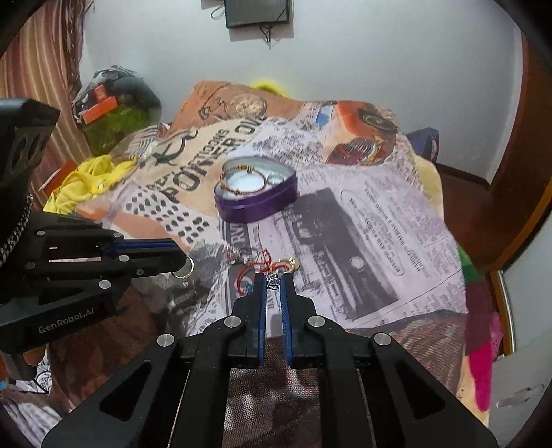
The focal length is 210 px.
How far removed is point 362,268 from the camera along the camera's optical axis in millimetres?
175

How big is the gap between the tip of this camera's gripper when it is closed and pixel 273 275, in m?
0.052

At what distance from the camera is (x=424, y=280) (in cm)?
16.1

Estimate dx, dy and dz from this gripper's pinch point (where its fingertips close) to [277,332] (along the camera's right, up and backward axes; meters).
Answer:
(0.005, -0.041, -0.016)

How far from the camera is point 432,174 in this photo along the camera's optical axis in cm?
37.8

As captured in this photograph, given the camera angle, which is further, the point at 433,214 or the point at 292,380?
the point at 433,214

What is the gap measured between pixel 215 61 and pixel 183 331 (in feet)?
5.226

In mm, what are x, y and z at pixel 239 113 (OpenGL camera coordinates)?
(-88, 339, -562)

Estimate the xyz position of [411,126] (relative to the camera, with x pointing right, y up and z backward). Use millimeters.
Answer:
(1020, 730, -1151)

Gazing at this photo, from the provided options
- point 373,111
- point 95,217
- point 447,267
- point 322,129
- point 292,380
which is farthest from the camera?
point 373,111

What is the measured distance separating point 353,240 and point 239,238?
0.117 meters

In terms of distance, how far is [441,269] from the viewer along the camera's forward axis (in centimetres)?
16.9

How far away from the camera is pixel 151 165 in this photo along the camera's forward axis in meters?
0.315

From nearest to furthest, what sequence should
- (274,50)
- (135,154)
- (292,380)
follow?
(292,380) < (135,154) < (274,50)

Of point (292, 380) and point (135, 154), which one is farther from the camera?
point (135, 154)

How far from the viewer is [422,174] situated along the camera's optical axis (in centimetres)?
37.6

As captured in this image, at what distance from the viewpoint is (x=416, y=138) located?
1.047 m

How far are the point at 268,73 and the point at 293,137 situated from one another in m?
1.155

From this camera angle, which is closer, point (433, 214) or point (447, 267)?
point (447, 267)

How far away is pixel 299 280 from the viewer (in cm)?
17.6

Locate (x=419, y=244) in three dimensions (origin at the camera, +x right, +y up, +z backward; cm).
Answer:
(16.7, -1.9, -19.3)

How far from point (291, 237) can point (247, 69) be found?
1.422 m

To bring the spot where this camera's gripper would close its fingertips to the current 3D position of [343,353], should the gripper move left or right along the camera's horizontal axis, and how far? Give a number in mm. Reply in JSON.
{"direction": "right", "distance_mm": 23}

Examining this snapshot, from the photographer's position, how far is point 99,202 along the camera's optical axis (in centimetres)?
21.8

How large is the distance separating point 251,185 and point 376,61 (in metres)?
1.379

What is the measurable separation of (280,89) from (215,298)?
4.741 ft

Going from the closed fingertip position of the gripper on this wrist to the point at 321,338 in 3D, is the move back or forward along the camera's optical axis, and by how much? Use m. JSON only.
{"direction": "back", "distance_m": 0.062}
